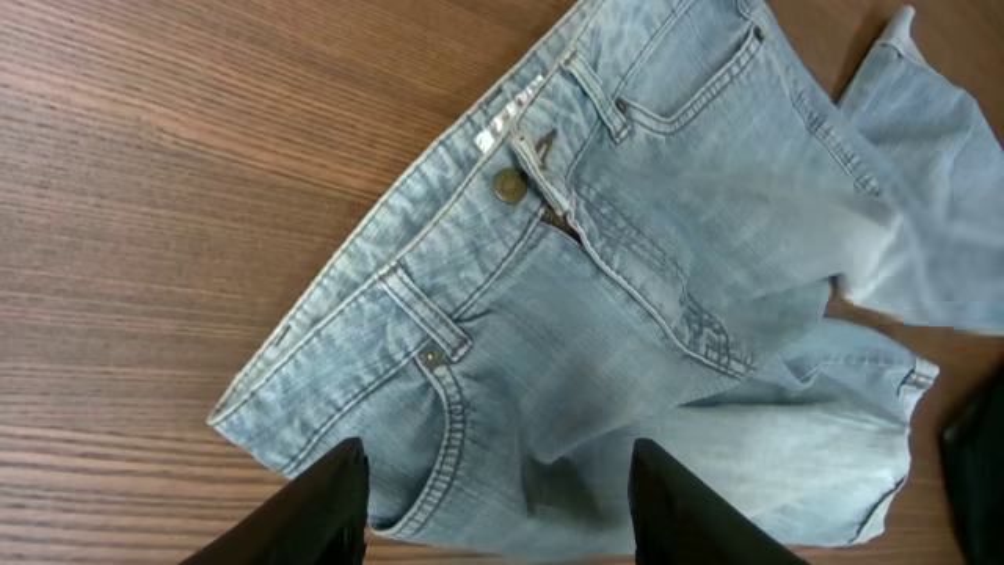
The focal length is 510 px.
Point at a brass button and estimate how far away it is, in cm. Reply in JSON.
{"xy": [510, 181], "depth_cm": 24.5}
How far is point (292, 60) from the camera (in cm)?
21.6
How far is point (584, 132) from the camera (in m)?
0.265
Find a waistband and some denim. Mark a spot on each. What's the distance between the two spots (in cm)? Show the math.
Waistband: pixel (427, 251), depth ≈ 23.7 cm
Denim: pixel (499, 339), depth ≈ 25.2 cm
Difference in the image plane ≈ 5.4 cm
Depth difference = 25.2 − 23.7 = 1.5 cm
Total distance = √(difference in the image plane² + depth difference²) = √(5.4² + 1.5²) = 5.6 cm
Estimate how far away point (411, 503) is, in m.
0.242
